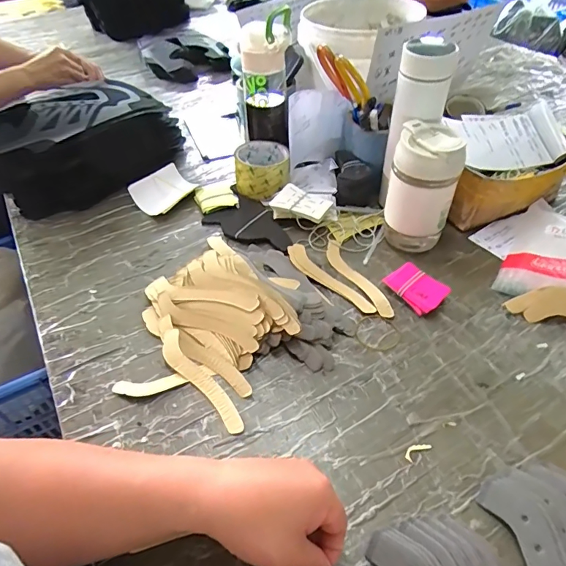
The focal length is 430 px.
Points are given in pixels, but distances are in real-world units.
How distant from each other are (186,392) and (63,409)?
12.5 cm

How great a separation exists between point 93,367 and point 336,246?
0.343m

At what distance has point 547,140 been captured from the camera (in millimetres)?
635

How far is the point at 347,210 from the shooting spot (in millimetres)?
643

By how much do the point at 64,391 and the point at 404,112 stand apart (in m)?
0.512

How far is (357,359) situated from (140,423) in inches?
9.32

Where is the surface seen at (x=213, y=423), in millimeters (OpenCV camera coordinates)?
(-69, 140, 427)

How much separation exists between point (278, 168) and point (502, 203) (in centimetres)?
32.3

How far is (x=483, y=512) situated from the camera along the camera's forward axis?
0.364m

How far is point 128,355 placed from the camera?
487 mm

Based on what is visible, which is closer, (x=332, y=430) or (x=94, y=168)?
(x=332, y=430)

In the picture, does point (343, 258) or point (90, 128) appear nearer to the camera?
point (343, 258)

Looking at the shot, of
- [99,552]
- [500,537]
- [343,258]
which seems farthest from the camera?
[343,258]

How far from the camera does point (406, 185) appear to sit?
0.536 metres

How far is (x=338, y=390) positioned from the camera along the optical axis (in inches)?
17.70

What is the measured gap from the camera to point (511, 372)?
0.458m

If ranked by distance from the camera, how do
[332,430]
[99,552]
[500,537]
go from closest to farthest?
[99,552] → [500,537] → [332,430]

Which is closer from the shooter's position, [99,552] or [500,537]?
[99,552]

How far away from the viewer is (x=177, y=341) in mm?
491

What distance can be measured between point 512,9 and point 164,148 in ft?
4.198

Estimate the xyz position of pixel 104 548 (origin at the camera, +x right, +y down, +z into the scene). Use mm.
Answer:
(-126, 187, 301)

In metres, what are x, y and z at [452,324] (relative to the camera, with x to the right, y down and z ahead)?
(0.200, 0.049, 0.506)

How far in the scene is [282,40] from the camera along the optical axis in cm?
60.4
